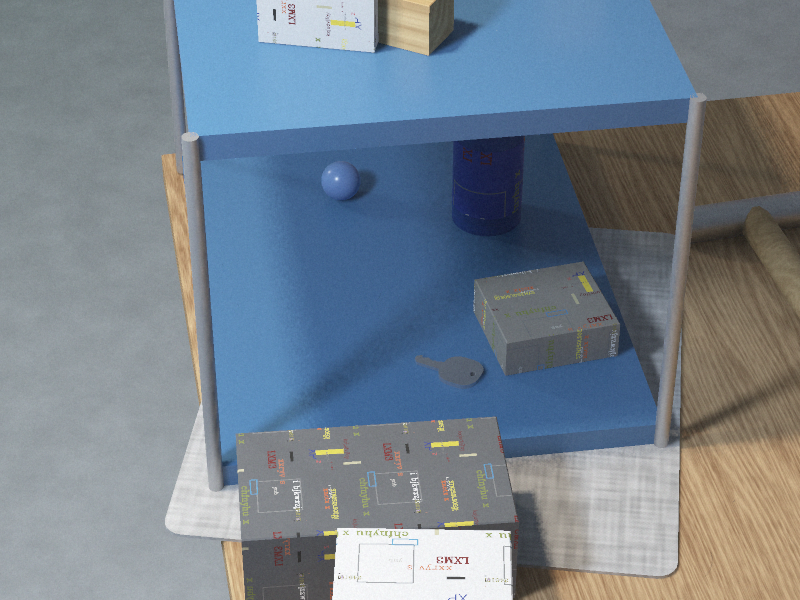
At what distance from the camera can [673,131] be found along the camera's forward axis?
1596 millimetres

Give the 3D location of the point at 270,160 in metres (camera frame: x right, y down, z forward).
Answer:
(-0.099, -0.107, 1.528)

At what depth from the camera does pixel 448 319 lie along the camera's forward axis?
1.371 metres

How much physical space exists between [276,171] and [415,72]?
37.6cm

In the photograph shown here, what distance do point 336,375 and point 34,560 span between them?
1.168 m

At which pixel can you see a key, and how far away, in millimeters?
[455, 370], 1322 millimeters

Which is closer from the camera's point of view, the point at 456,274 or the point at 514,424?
the point at 514,424

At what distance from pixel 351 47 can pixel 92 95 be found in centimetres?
211.7

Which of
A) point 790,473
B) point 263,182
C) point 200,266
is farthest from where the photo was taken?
point 263,182

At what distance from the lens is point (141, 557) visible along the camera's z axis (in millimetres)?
2395

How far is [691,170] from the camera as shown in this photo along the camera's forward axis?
3.804 ft

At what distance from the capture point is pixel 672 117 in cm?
114.1

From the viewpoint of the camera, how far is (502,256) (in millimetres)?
1430

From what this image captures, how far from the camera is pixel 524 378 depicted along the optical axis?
1.321 metres

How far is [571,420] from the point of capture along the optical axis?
1288 mm

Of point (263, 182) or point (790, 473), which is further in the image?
point (263, 182)

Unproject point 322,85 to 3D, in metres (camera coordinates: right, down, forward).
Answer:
(-0.045, -0.123, 1.145)

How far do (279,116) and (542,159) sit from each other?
44.8cm
